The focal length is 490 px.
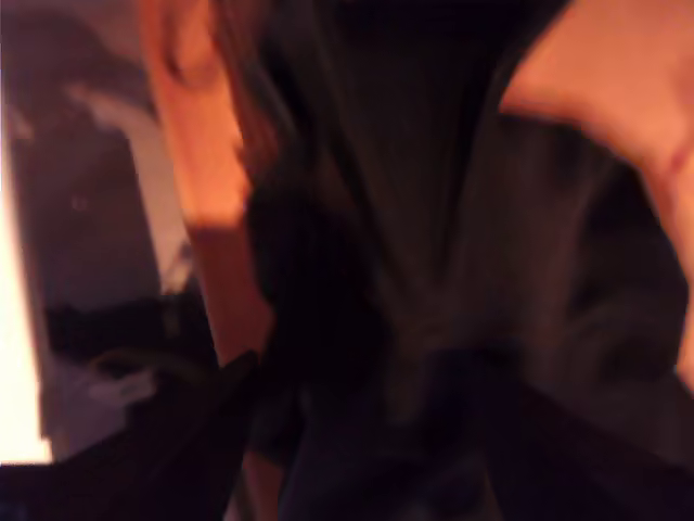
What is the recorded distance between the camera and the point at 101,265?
256 millimetres

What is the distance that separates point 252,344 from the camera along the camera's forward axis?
0.819ft

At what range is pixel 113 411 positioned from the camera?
23.8cm

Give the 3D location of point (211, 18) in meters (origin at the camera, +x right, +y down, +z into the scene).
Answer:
(-0.086, -0.147, 0.301)

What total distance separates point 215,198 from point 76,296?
3.34 inches

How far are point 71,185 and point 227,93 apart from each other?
9.9cm

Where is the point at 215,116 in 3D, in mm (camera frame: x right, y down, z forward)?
(-79, -82, 283)

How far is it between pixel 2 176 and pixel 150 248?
7.5 cm

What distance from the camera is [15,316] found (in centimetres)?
22.6

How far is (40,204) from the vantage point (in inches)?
10.11

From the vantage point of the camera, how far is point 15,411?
0.21 meters

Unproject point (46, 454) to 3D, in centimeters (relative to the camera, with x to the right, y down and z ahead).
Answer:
(-13.6, 8.6, 21.9)

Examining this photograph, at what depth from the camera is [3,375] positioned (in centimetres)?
21.8

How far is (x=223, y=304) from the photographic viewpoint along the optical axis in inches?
9.99

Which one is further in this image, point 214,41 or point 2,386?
point 214,41

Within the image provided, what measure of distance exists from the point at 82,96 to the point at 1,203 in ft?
0.26

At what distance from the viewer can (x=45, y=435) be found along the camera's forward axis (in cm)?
22.9

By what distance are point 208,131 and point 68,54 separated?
9.3 cm

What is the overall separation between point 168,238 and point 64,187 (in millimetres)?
61
